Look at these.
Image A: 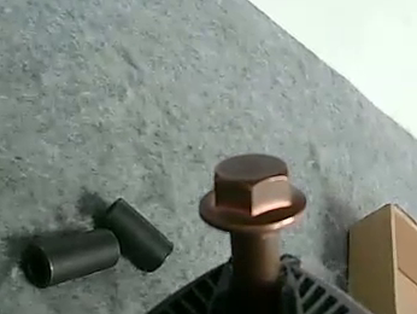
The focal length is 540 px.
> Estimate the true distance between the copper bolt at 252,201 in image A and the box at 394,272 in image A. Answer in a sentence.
The real-world distance between the copper bolt at 252,201 in image A and the box at 394,272 in image A is approximately 252 mm.
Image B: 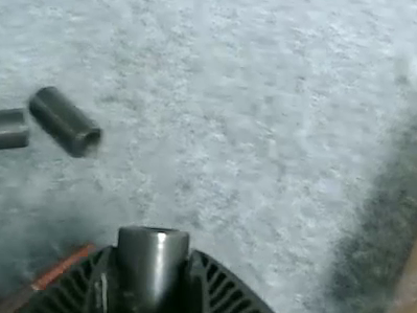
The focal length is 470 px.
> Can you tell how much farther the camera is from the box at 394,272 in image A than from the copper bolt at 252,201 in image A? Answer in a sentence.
Taking the copper bolt at 252,201 in image A as the reference, the box at 394,272 in image A is farther away by 219 mm.
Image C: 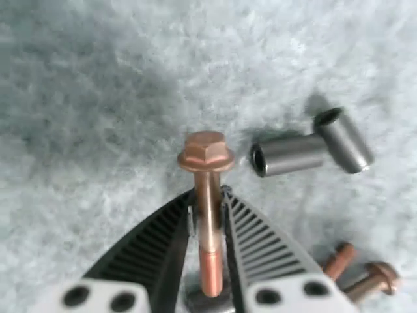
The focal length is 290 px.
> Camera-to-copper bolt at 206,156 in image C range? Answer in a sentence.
The camera is separated from the copper bolt at 206,156 in image C by 111 mm.
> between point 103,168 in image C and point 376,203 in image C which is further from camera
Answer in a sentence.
Between point 103,168 in image C and point 376,203 in image C, the more distant from the lens is point 376,203 in image C.
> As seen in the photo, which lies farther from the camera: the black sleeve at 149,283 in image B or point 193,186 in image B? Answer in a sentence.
Of the black sleeve at 149,283 in image B and point 193,186 in image B, the camera is farther from point 193,186 in image B.
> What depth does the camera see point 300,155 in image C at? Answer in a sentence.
From the lens, point 300,155 in image C is about 145 mm away.
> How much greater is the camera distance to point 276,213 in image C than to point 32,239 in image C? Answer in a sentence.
Relative to the camera, point 276,213 in image C is deeper than point 32,239 in image C by 32 mm.
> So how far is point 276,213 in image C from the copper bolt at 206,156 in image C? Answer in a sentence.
The real-world distance between point 276,213 in image C and the copper bolt at 206,156 in image C is approximately 69 mm.
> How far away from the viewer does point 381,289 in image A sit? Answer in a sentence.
The camera sees point 381,289 in image A at a depth of 323 mm.
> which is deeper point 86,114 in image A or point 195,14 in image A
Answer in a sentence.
Between point 86,114 in image A and point 195,14 in image A, the greater distance from the camera belongs to point 195,14 in image A.
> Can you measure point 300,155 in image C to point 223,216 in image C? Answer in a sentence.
The 3D distance between point 300,155 in image C and point 223,216 in image C comes to 55 mm.
